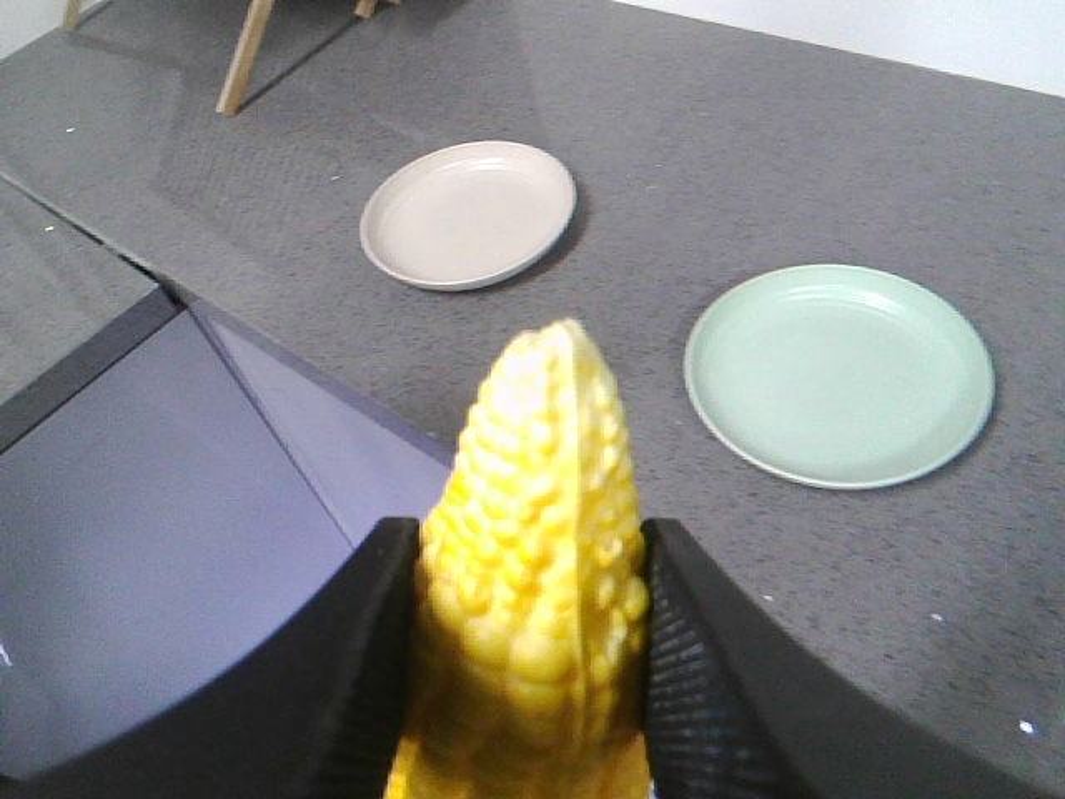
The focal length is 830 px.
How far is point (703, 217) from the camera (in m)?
0.732
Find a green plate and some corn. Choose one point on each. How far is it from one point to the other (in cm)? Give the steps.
Green plate: at (837, 375), depth ≈ 59.4 cm
Corn: at (526, 658), depth ≈ 10.0 cm
Difference in the image plane ≈ 21.8 cm
Depth difference = 59.4 - 10.0 = 49.4 cm
Total distance = sqrt(difference in the image plane^2 + depth difference^2) = sqrt(21.8^2 + 49.4^2) = 54.0 cm
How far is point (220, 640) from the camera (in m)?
1.052
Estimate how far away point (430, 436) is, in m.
0.632
